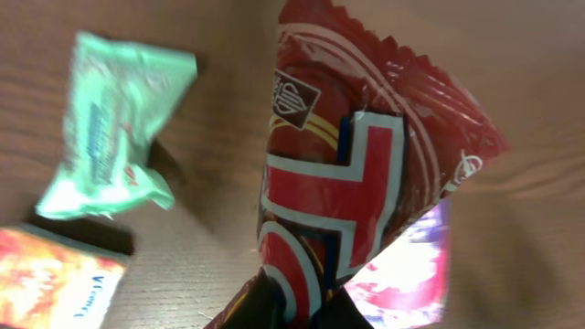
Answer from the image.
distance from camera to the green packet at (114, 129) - 7 inches
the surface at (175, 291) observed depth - 9 inches
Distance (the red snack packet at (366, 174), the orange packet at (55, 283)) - 8 inches
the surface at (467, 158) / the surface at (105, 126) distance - 8 inches
